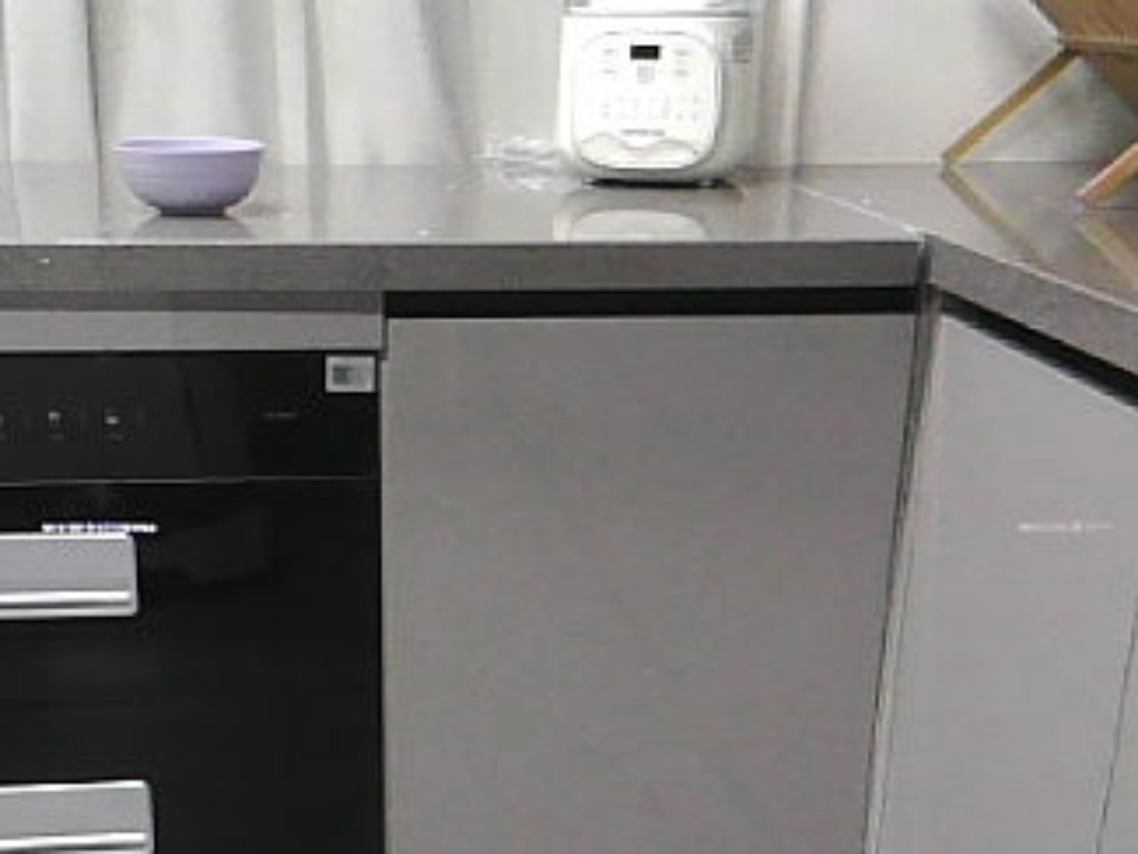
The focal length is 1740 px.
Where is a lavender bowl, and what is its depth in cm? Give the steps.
Location: (183, 173)
Edges: (124, 176), (257, 176)
Span in the image = 257 - 124 = 133 px
Actual span: about 11.3 cm
Depth = focal length * actual span / span in the image = 1740 * 11.3 / 133 = 147.8 cm
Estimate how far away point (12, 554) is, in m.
1.48
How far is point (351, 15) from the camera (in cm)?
195.7
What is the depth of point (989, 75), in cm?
204.1
